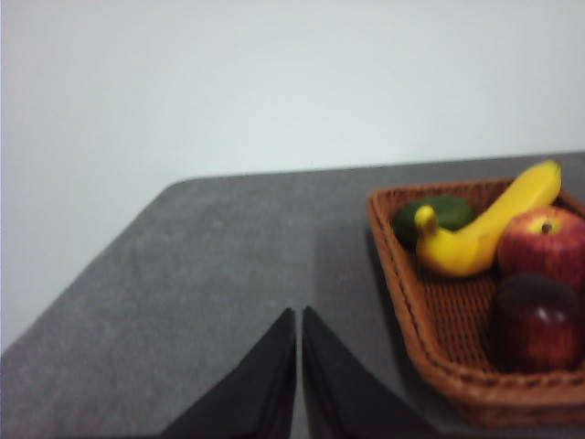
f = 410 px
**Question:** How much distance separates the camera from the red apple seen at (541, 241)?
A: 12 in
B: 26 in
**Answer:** A

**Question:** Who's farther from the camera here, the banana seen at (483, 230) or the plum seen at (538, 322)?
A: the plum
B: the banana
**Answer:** B

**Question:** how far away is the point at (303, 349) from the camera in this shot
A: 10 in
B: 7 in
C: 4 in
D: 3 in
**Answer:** C

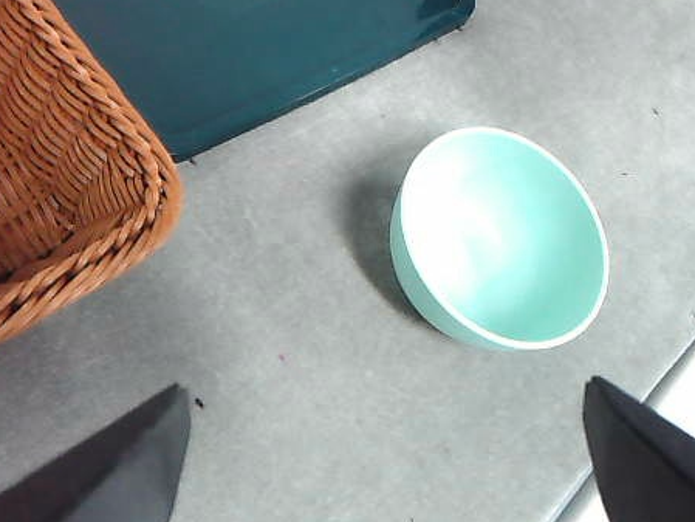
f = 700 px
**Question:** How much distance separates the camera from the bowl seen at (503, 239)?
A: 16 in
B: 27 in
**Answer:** A

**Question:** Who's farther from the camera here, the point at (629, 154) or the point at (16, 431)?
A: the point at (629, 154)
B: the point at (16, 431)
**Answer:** A

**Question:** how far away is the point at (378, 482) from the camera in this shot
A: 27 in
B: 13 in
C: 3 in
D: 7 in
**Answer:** B

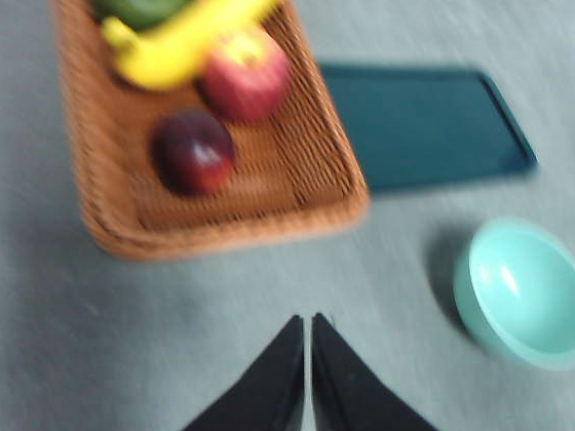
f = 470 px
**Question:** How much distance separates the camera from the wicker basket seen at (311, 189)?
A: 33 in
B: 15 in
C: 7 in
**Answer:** B

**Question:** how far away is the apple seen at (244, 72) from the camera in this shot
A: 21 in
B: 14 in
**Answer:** B

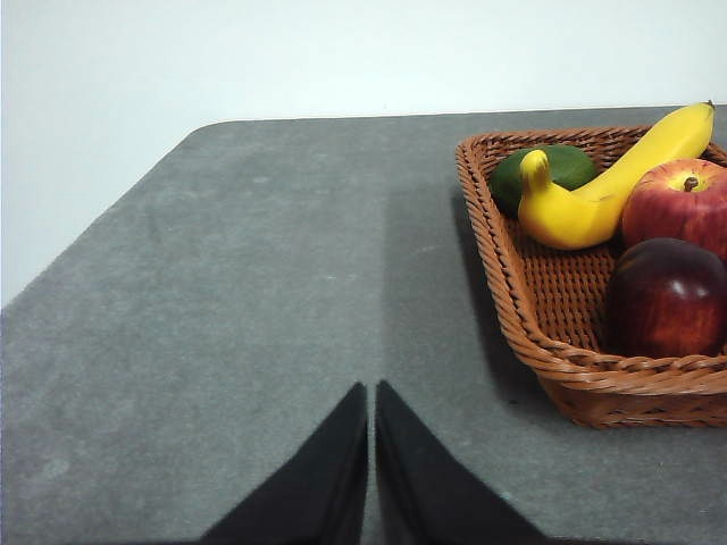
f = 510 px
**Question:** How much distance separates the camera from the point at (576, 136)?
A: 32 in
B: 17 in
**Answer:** B

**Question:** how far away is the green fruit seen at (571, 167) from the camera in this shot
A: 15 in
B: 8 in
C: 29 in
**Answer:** A

